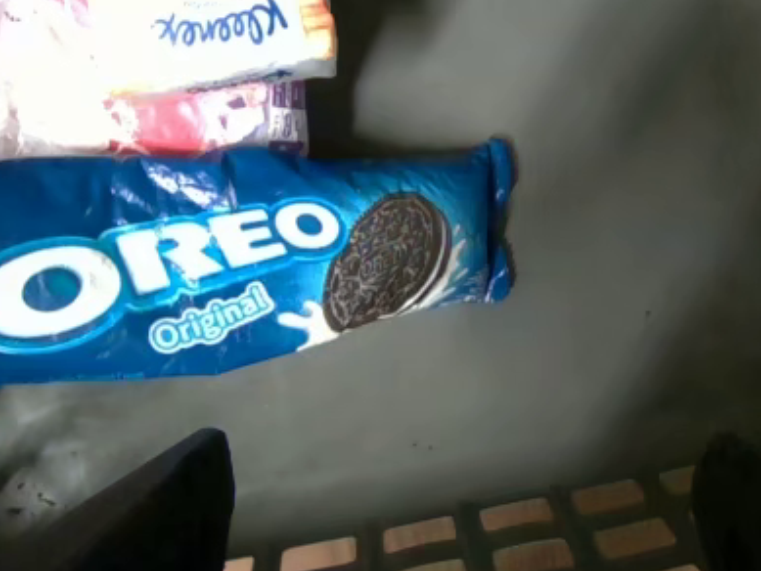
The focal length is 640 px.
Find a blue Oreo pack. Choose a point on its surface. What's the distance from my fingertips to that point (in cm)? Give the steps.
Where the fingertips would meet: at (453, 466), depth ≈ 9.5 cm
Blue Oreo pack: at (79, 268), depth ≈ 15.2 cm
Forward = object depth − fingertip depth = 15.2 − 9.5 = 5.7 cm
Right of the fingertips ≈ -9.1 cm
Down from the fingertips ≈ -2.7 cm
Total distance = √(forward² + right² + down²) = √(5.7² + (-9.1)² + (-2.7)²) = 11.1 cm
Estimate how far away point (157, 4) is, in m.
0.14
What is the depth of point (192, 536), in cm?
8.7
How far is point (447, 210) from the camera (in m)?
0.20
